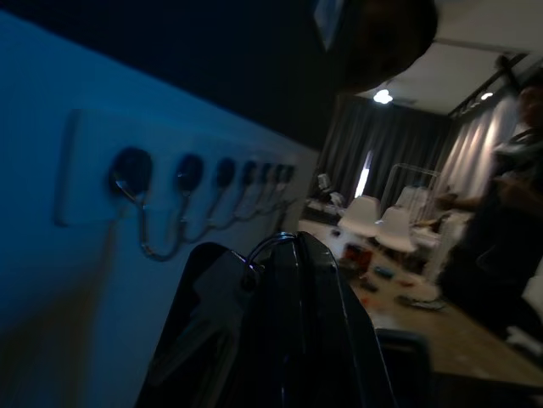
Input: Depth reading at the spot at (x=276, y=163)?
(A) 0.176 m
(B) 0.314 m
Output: B
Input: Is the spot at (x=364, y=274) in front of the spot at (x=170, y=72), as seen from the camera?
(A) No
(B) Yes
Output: A
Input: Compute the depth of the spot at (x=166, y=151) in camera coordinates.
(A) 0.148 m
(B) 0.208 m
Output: A
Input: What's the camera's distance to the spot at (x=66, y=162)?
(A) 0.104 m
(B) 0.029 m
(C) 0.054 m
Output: A
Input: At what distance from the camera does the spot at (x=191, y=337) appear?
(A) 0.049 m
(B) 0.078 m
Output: B
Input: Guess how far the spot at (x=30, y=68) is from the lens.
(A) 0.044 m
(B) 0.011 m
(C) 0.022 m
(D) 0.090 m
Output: D
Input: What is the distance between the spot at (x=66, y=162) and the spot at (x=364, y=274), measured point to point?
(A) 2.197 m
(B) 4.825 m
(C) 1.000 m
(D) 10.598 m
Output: C
